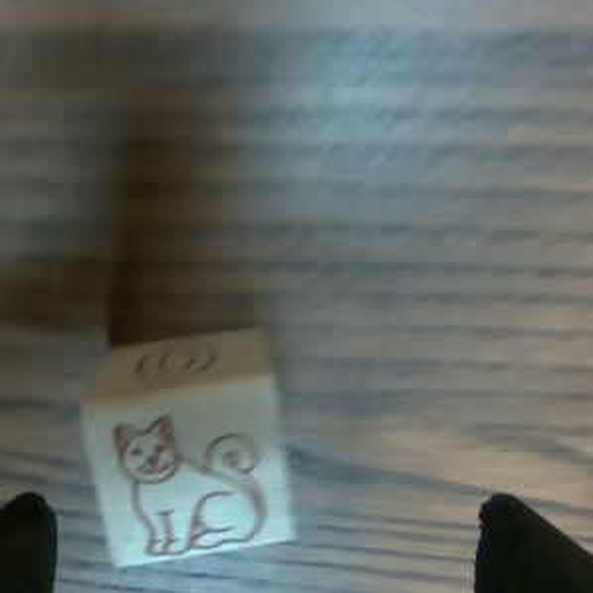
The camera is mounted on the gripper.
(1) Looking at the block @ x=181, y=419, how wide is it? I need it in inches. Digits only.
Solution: 1.2
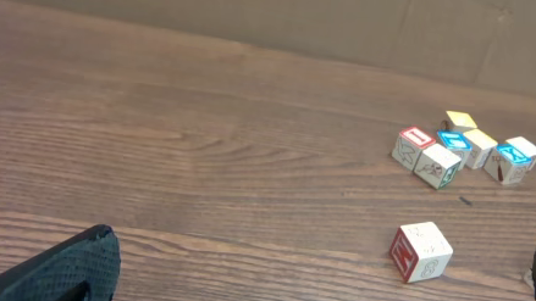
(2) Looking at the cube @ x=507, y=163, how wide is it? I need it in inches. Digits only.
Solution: 1.7
